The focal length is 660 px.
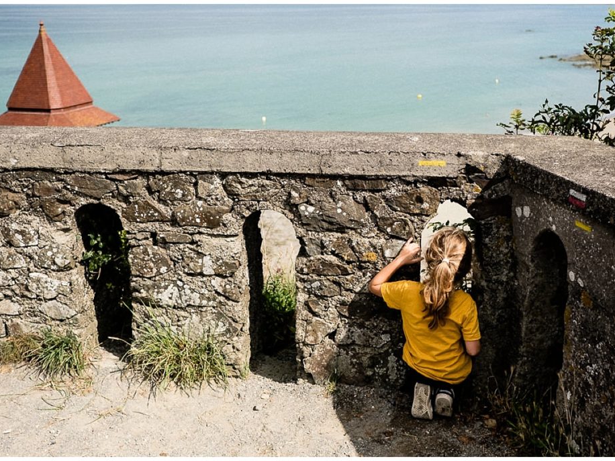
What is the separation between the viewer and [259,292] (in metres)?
5.57

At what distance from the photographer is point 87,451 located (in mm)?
4412

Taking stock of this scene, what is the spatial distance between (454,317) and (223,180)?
6.10 ft

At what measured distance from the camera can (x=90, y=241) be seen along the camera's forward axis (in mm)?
5516

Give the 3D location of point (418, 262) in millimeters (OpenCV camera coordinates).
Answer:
(791, 225, 4716)

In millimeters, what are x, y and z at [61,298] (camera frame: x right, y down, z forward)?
(-1941, 540, 5281)

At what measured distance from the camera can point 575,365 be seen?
3.94 metres

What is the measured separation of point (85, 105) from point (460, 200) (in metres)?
8.11

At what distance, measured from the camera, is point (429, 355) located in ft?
14.6

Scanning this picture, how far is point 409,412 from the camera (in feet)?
15.8

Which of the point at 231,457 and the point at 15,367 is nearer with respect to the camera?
the point at 231,457

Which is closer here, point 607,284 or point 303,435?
point 607,284

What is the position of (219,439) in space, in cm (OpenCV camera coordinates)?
(-60, 143, 456)

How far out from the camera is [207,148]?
15.3ft

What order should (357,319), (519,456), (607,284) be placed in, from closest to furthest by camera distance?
(607,284), (519,456), (357,319)

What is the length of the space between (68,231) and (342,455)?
8.75 feet

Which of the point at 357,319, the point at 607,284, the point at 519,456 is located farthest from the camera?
the point at 357,319

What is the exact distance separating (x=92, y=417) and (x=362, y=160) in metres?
2.65

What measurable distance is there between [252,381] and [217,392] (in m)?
0.30

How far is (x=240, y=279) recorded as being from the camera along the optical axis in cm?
504

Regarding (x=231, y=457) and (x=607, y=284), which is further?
(x=231, y=457)

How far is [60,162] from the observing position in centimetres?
486

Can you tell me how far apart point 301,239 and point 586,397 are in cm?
213
